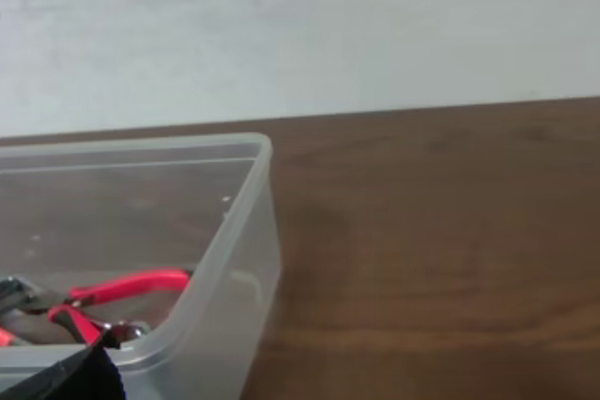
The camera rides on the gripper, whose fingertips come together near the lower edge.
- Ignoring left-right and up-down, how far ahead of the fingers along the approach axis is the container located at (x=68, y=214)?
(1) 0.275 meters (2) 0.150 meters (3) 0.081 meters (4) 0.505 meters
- 1
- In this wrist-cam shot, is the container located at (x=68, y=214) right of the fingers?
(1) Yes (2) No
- 2
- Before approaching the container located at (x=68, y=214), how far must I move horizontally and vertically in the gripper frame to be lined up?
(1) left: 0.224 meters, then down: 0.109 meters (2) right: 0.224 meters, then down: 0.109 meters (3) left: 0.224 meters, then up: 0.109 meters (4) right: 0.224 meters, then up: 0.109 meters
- 1
